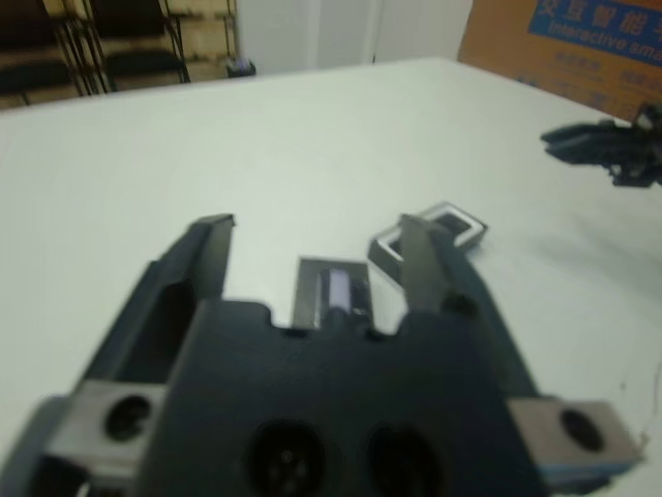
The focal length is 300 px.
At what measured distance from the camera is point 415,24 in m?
2.18

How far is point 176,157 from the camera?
0.38 meters

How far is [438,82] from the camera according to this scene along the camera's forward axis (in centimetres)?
69.4

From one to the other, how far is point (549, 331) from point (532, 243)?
4.18 inches

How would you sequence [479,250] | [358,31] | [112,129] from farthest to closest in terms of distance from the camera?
1. [358,31]
2. [112,129]
3. [479,250]

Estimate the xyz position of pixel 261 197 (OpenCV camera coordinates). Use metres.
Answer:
(-0.055, -0.056, 0.324)

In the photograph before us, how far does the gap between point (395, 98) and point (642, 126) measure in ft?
1.34

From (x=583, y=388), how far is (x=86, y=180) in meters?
0.47

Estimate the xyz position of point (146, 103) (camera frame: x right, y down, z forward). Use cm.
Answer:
(-27.3, -24.1, 49.8)

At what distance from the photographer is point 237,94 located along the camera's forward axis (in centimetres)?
55.0

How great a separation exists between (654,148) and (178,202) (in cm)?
42.5

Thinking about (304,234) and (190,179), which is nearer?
(304,234)

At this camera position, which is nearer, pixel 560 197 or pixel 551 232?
pixel 551 232

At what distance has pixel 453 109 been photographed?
56.7 centimetres

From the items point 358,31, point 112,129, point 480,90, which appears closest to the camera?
point 112,129

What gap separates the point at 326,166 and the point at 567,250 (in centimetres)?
26.8

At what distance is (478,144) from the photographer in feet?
1.51

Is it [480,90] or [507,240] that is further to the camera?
[480,90]

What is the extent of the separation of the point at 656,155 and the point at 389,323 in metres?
0.27

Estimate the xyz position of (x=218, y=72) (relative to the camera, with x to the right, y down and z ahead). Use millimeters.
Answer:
(-635, -1195, 2057)

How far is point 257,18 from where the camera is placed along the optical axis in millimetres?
2066

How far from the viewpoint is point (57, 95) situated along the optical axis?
1.56 m

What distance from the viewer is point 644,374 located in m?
0.20
